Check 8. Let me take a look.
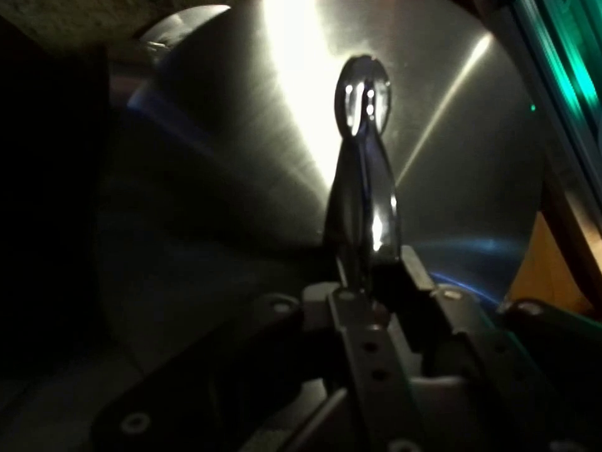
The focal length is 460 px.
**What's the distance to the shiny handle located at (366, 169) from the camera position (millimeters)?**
158

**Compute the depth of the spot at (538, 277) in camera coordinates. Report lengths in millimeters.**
583

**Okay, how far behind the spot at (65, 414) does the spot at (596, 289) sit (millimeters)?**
114

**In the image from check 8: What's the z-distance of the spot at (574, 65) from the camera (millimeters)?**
511

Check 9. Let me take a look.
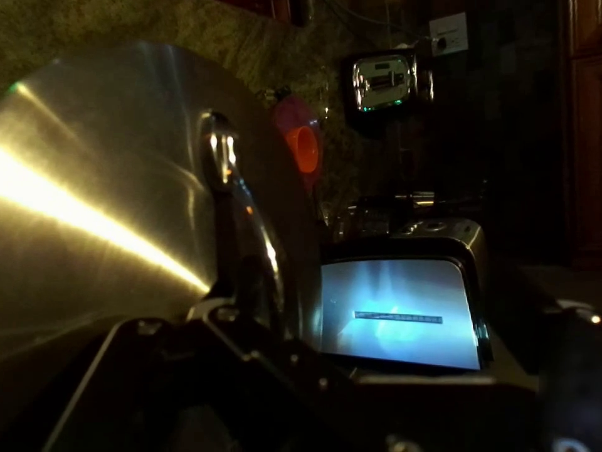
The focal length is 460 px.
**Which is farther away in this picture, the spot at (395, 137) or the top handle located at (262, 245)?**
spot at (395, 137)

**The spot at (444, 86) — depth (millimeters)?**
1508

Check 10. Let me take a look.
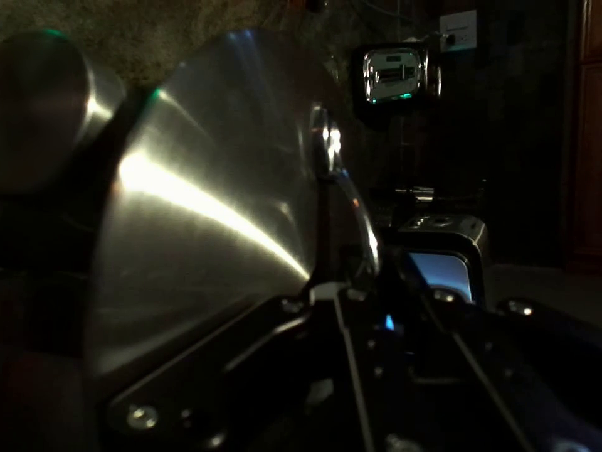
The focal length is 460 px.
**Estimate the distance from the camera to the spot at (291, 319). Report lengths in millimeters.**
116

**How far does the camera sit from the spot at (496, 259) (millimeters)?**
1535

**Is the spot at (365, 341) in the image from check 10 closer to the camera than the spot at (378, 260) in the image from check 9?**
Yes.

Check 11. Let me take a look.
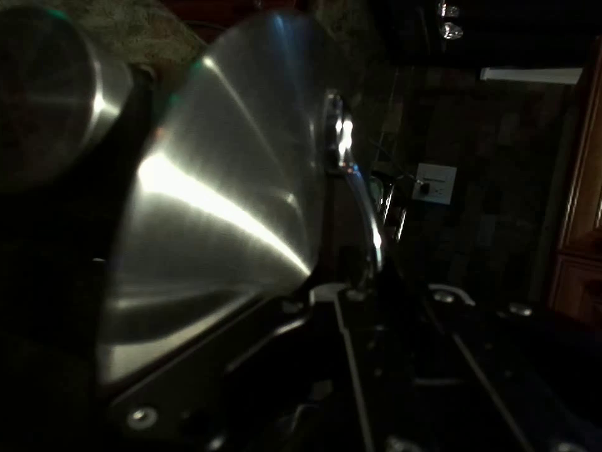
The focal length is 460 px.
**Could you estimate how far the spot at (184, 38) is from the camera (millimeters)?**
565

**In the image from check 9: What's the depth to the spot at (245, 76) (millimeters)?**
774

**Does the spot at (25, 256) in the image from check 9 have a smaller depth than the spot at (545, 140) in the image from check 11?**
Yes.

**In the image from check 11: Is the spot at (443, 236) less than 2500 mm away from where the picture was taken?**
Yes.

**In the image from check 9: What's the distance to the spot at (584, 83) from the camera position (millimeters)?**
1029

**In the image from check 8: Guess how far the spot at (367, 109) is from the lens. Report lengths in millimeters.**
161

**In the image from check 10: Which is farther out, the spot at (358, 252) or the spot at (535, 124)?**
spot at (535, 124)

